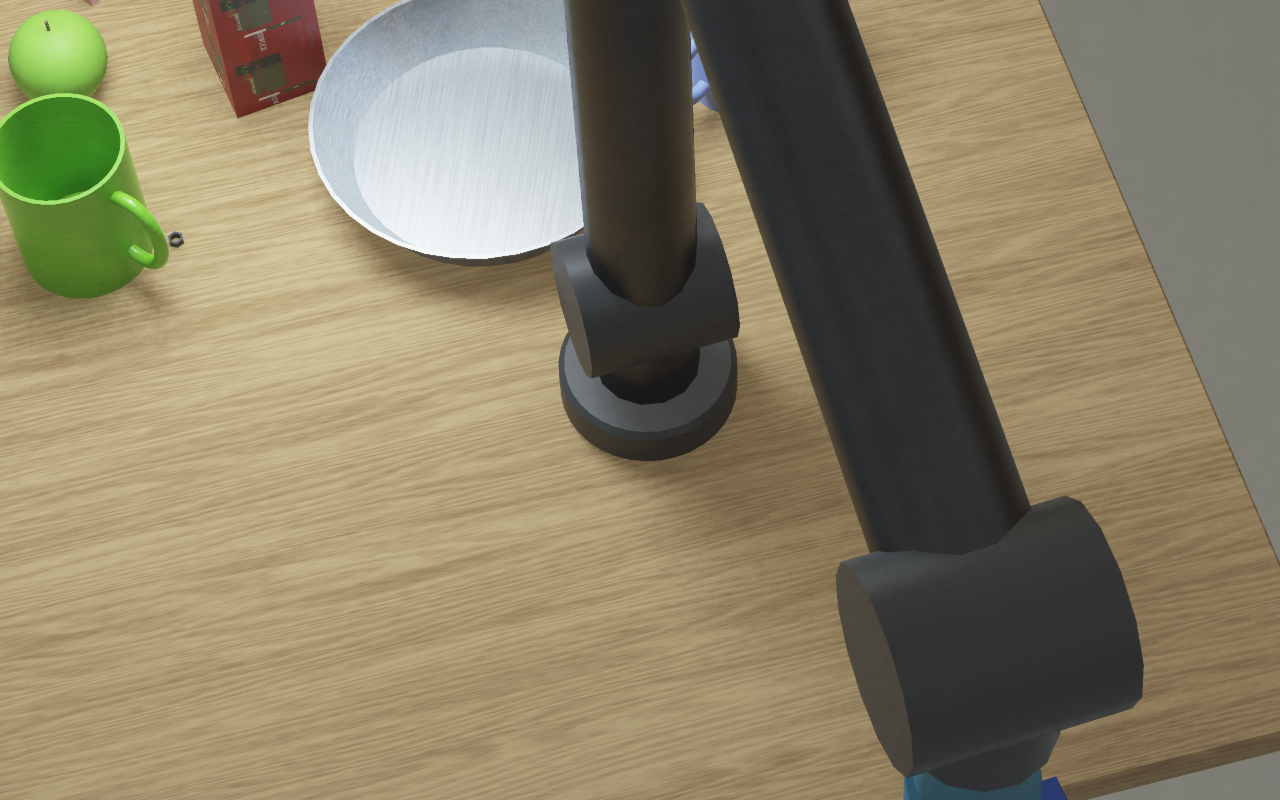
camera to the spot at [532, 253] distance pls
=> 6.3 feet.
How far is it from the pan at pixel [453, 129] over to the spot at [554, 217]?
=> 0.3 feet.
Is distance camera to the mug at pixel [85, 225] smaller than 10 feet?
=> Yes.
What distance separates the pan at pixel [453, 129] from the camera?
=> 6.6 feet.
